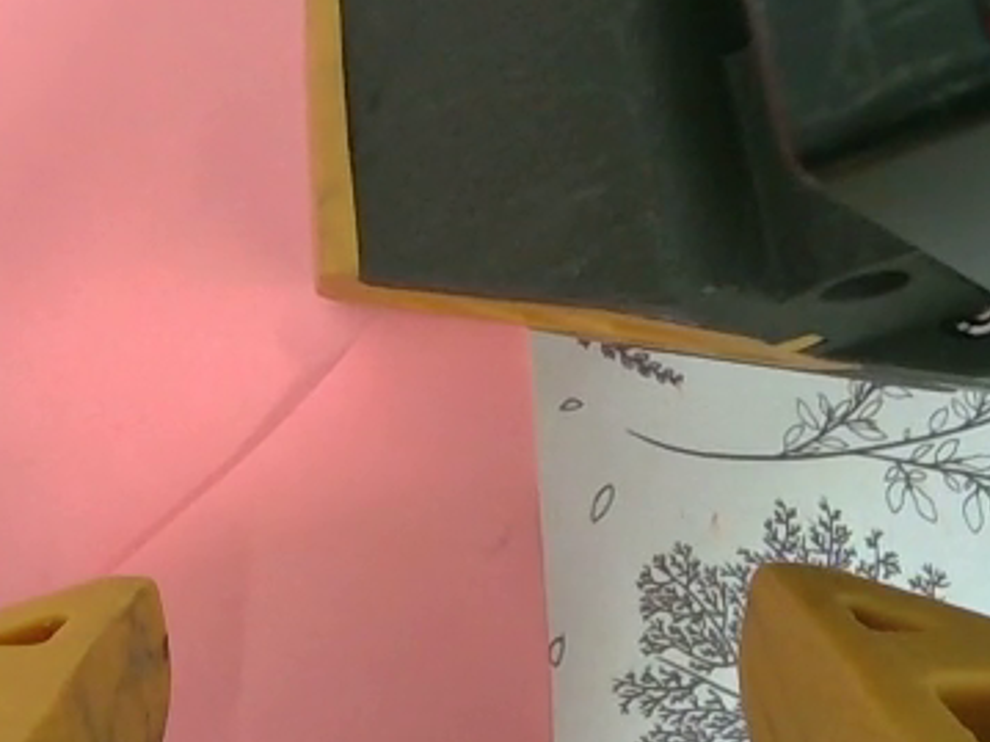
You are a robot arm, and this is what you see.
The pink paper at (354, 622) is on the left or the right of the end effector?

left

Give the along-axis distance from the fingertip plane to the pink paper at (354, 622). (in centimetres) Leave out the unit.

3.9

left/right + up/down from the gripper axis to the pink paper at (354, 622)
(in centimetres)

1.3 left, 4.0 down

